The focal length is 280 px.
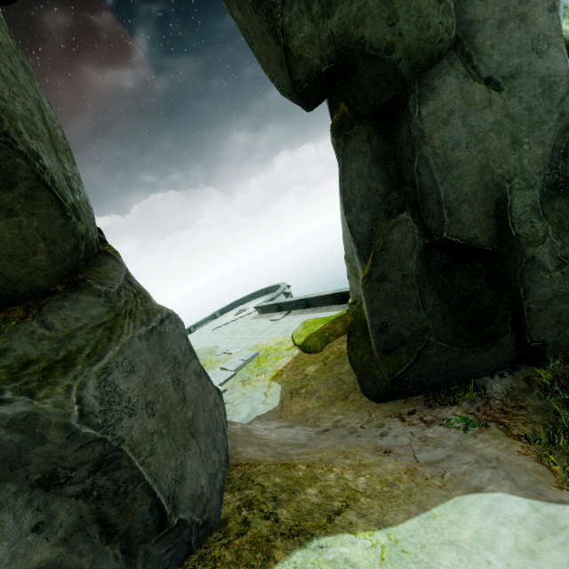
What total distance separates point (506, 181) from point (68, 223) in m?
6.41

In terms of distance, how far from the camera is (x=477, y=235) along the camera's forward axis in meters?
5.38

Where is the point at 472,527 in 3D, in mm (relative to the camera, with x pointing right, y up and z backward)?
(1996, -2581, -3020)

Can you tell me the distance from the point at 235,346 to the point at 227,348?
0.63m

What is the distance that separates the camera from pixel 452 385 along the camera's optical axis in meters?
6.41

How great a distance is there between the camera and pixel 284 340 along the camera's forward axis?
15.0 metres

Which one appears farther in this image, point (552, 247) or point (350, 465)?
point (552, 247)

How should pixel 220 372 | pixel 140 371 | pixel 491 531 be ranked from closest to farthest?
1. pixel 140 371
2. pixel 491 531
3. pixel 220 372

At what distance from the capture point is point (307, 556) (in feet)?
8.52

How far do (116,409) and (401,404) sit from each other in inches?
242

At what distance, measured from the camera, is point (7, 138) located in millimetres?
1992

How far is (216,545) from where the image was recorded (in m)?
2.52

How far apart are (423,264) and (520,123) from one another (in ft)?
9.25

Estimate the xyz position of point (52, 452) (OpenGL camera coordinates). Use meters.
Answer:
(-1.48, -1.06, -1.81)

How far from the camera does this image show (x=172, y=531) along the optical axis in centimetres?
236

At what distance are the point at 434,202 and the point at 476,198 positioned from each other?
27.9 inches

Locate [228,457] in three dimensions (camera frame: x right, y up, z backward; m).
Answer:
(-0.73, -2.24, -3.68)

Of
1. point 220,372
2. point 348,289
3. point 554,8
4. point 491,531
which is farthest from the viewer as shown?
point 348,289

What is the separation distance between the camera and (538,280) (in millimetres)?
5148

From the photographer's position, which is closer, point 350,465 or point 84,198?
point 84,198

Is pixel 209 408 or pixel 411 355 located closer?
pixel 209 408

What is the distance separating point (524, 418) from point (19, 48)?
27.9ft

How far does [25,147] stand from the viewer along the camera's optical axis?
2121 mm
